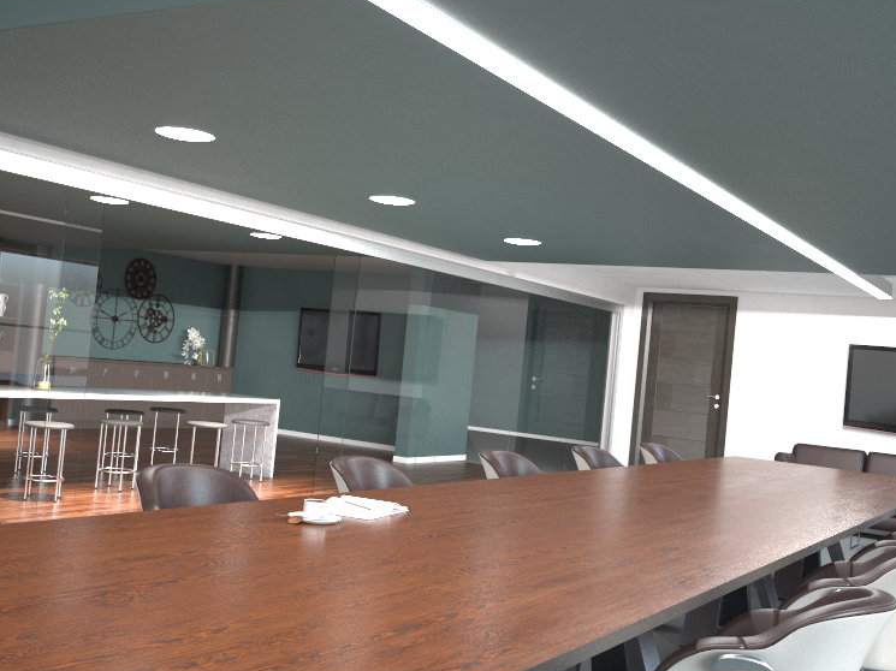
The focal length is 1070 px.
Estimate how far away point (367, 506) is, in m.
3.176
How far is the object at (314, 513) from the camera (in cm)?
291.8
